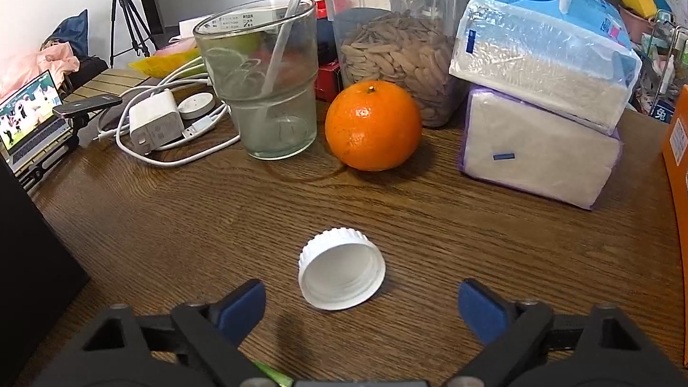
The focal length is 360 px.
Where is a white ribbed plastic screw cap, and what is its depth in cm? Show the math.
Position in the image: (342, 268)
Edge pixels: (298, 282), (381, 254)
Span in pixels = sqrt((381 - 298)^2 + (282 - 254)^2) = 88 px
Actual span ≈ 4.0 cm
Depth = focal length * actual span / span in pixels = 360 * 4.0 / 88 = 16.4 cm
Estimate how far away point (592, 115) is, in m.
0.16
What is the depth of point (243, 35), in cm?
18.9
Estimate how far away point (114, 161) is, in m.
0.29
